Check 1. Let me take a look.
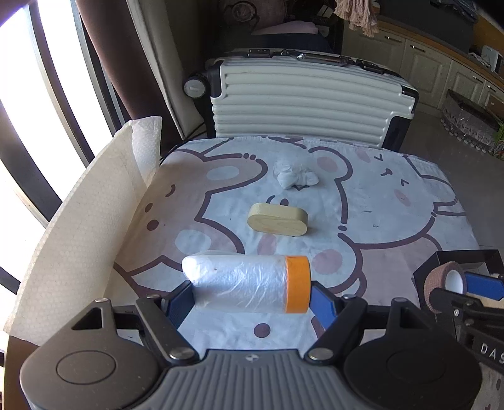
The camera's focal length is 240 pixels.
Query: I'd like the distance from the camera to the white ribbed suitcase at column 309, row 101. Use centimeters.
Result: 44 cm
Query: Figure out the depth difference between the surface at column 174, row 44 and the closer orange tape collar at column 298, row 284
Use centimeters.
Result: 20 cm
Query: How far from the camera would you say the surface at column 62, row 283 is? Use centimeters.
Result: 23 cm
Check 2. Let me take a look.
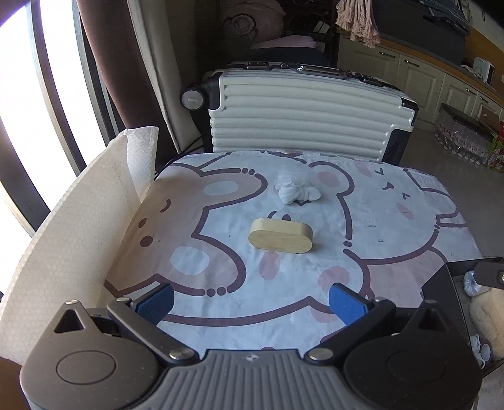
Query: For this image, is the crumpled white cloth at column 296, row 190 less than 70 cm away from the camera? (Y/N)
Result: Y
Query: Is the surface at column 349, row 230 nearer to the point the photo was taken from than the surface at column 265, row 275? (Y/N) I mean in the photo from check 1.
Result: N
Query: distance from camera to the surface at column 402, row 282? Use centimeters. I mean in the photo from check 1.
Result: 31 cm
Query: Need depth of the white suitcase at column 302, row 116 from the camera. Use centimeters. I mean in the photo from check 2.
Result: 45 cm
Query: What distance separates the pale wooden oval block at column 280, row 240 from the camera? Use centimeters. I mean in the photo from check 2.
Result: 33 cm
